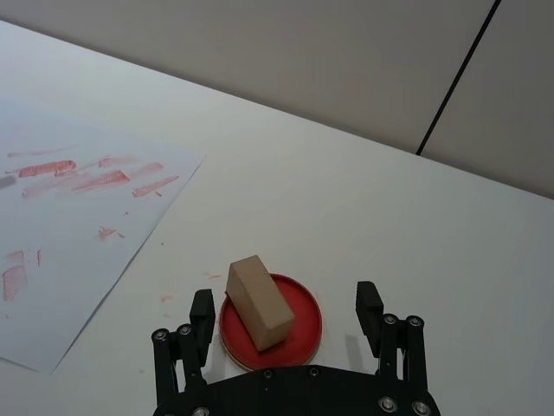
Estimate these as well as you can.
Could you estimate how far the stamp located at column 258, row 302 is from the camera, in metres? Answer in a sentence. Relative to the camera, the stamp located at column 258, row 302 sits at a depth of 0.196 metres.
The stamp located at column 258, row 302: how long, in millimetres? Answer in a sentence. The longest visible dimension of the stamp located at column 258, row 302 is 55 millimetres.
